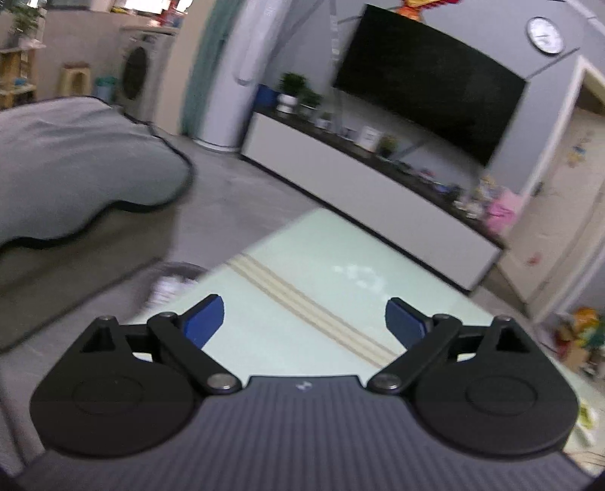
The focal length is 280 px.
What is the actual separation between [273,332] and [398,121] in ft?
6.371

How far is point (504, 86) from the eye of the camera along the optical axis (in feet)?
4.286

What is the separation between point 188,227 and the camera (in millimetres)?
1342

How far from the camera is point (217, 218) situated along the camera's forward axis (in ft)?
4.932

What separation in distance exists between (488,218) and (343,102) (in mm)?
1409

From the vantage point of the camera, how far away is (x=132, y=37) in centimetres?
218.5

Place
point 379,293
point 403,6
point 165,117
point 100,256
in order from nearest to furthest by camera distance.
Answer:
point 379,293
point 100,256
point 403,6
point 165,117

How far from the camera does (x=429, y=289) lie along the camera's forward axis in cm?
64.6

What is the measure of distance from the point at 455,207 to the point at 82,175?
196.3cm

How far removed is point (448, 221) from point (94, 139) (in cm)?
188.7

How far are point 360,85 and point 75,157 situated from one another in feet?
6.167

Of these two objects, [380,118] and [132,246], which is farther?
[380,118]

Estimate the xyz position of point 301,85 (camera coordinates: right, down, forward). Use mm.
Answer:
(-16, -1260, 2102)

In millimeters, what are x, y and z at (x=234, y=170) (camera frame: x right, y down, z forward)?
(-535, -511, 2087)

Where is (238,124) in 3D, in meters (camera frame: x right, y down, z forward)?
(-0.568, -0.973, 2.270)

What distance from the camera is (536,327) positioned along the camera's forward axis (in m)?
1.735

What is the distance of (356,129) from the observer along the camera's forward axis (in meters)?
2.071

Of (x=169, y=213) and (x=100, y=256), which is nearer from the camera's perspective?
(x=100, y=256)

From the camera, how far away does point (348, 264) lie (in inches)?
23.73

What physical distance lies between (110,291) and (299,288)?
0.750 metres

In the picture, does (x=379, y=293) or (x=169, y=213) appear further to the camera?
(x=169, y=213)

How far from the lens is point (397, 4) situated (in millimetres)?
1527

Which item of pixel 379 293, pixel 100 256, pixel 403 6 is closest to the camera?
pixel 379 293
